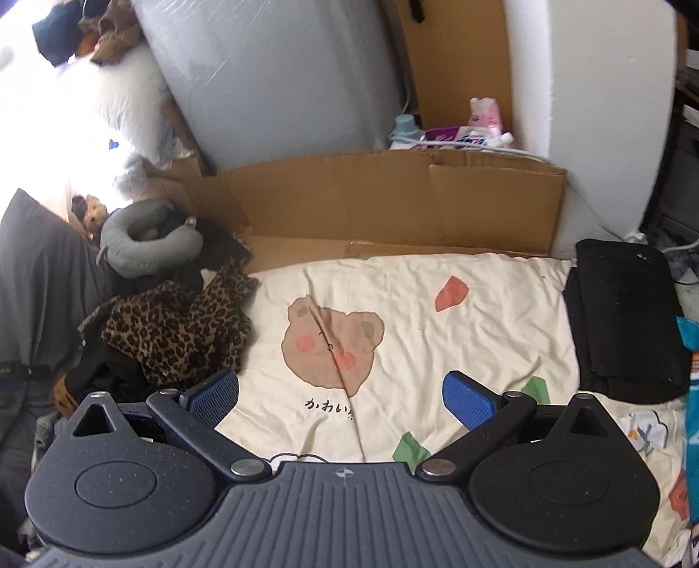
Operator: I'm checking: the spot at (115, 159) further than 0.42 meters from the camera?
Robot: Yes.
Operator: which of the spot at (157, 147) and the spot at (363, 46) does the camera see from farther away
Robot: The spot at (157, 147).
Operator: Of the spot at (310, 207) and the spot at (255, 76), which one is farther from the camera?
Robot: The spot at (310, 207).
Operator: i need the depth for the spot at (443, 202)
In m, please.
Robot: 0.557 meters.
